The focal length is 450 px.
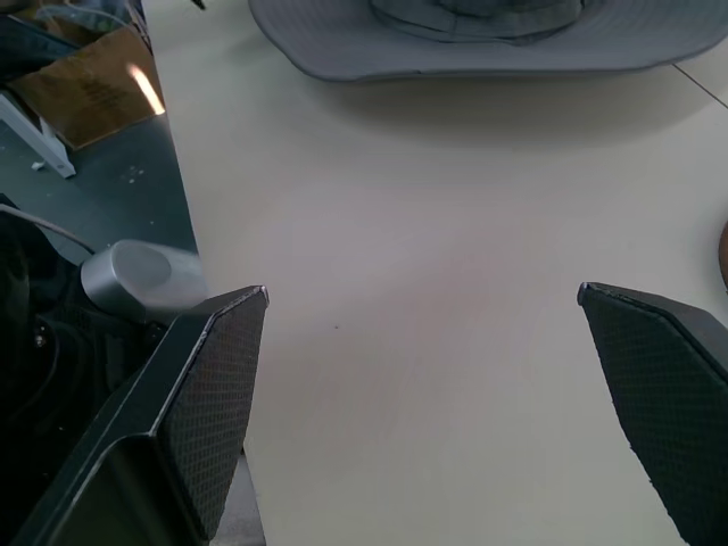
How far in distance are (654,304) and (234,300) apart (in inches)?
2.95

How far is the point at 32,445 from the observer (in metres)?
0.305

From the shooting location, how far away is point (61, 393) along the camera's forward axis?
0.319 meters

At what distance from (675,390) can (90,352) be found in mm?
383

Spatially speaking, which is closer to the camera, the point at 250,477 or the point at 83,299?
the point at 250,477

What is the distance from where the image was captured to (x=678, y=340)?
0.069 meters

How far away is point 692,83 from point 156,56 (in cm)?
42.3

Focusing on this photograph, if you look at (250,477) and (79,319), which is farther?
(79,319)

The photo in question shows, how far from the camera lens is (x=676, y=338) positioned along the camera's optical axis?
0.070 meters

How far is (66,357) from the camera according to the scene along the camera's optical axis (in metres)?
0.328

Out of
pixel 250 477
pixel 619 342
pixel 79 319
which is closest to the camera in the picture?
pixel 619 342

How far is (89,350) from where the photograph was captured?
0.348m

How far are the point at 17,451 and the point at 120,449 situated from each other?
0.328 metres

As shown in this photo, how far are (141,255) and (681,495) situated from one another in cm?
47.4

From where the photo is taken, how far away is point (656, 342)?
75 mm

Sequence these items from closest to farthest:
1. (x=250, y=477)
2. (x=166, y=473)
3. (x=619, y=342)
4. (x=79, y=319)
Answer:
1. (x=166, y=473)
2. (x=619, y=342)
3. (x=250, y=477)
4. (x=79, y=319)

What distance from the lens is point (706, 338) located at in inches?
2.65

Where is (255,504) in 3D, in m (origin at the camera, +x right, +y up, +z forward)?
(-0.049, -0.110, 0.212)

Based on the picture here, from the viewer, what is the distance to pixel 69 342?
33.5 cm

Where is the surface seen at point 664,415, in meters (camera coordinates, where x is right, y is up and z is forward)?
(0.051, -0.024, 0.073)

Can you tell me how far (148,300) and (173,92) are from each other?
195 millimetres

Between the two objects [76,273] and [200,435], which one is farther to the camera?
[76,273]

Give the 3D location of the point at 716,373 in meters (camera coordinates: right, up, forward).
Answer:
(0.051, -0.014, 0.063)
